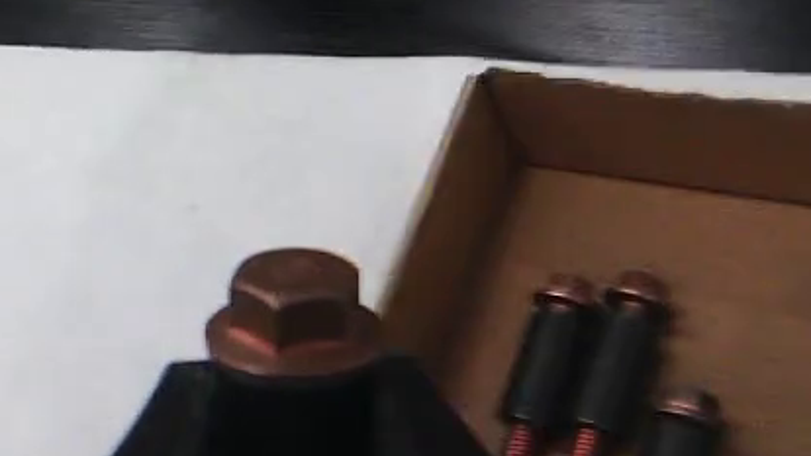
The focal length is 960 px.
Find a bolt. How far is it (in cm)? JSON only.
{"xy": [625, 359], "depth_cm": 26.5}
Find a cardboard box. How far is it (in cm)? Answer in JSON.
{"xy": [764, 208], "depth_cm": 28.3}
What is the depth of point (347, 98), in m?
0.36
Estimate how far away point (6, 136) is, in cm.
41.7
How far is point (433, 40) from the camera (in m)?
0.37
